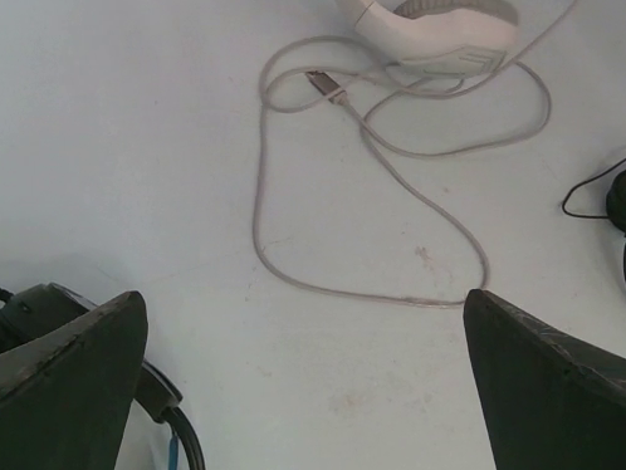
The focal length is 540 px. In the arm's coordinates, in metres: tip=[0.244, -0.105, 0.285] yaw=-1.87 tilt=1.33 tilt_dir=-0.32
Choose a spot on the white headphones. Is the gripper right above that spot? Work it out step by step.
White headphones: at (449, 32)
Going straight down, the gripper lands at: (277, 422)
Error right in the picture ≈ 0.129 m
Error up in the picture ≈ 0.286 m
Picture right, in the arm's axes = (cos(yaw), sin(yaw)) = (cos(-1.87), sin(-1.87)) = (-0.295, -0.956)
Picture up, in the arm's axes = (-sin(yaw), cos(yaw)) = (0.956, -0.295)
Move = error right × picture right + error up × picture up = 0.129 × (-0.295, -0.956) + 0.286 × (0.956, -0.295) = (0.235, -0.208) m
Goal = tip + move = (0.244, -0.105) + (0.235, -0.208) = (0.479, -0.313) m
Distance to move = √(0.235² + (-0.208)²) = 0.314 m
Lined up (within 0.02 m)? 0.314 ≥ 0.02, so no
